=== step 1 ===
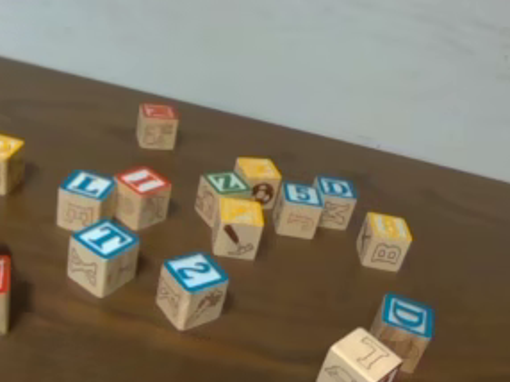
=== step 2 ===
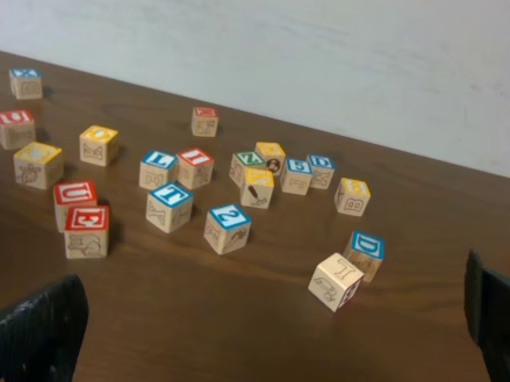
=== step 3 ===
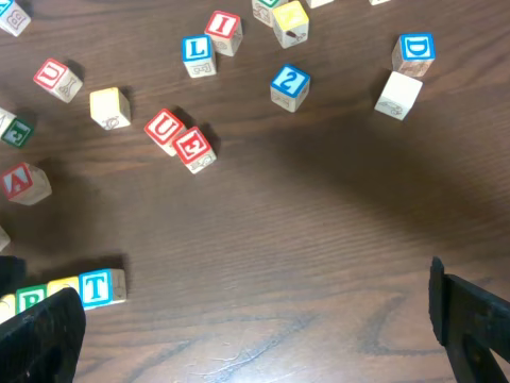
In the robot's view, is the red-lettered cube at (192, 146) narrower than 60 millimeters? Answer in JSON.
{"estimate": true}

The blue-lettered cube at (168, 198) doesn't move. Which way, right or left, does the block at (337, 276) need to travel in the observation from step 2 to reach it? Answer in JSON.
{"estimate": "left"}

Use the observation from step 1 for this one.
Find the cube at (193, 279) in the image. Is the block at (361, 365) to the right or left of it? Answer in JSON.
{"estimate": "right"}

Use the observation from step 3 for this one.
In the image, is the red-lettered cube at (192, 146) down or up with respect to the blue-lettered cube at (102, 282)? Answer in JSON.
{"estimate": "up"}

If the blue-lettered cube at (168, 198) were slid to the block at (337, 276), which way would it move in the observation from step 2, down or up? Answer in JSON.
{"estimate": "down"}

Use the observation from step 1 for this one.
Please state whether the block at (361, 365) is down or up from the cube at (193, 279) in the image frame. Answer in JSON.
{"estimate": "down"}

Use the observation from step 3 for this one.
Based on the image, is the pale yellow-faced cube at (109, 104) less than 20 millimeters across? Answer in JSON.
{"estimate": false}

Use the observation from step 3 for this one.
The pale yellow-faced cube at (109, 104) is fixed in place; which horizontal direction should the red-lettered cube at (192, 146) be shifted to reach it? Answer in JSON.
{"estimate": "left"}

